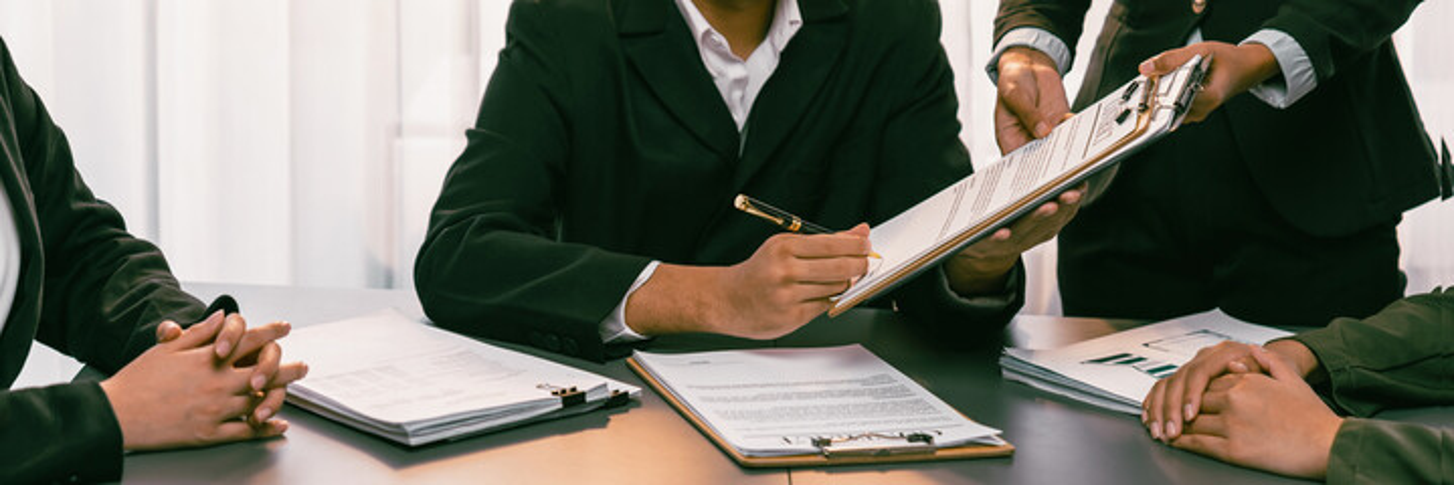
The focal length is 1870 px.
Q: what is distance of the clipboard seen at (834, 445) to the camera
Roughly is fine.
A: That's 147 centimeters.
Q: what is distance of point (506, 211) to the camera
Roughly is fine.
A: That's 199 centimeters.
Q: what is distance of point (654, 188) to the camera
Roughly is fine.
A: That's 212 centimeters.
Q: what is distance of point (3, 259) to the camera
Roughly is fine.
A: That's 173 centimeters.
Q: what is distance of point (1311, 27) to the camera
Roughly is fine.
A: That's 199 centimeters.
